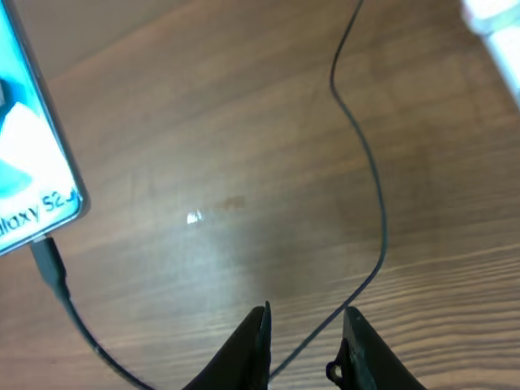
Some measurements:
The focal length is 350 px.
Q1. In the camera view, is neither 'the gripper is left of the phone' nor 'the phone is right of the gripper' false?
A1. no

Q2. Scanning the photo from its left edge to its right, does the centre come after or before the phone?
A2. after

